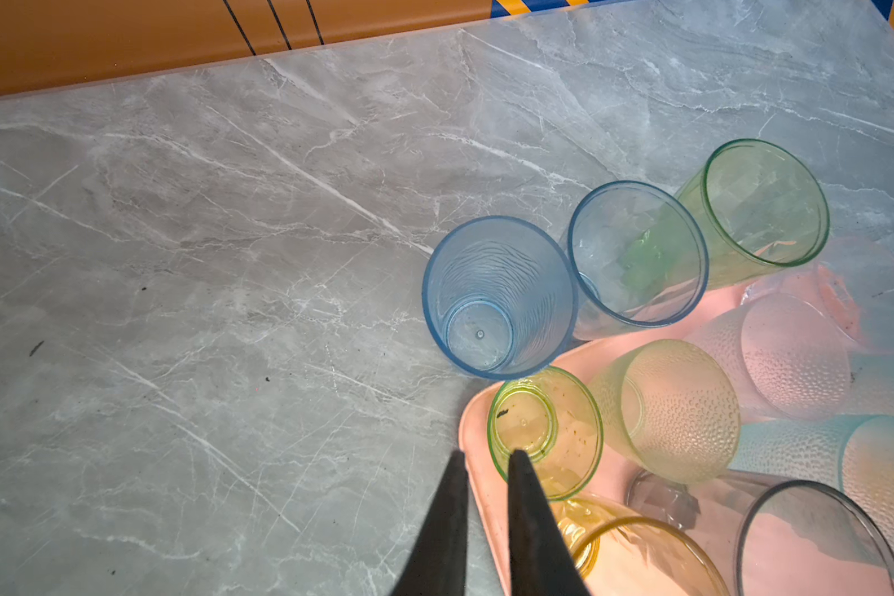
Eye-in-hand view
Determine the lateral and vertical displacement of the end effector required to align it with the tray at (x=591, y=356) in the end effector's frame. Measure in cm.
8.6 cm right, then 13.2 cm down
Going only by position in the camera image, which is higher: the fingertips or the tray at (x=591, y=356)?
The tray at (x=591, y=356)
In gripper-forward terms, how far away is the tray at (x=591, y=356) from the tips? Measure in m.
About 0.194 m
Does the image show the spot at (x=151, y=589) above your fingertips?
No
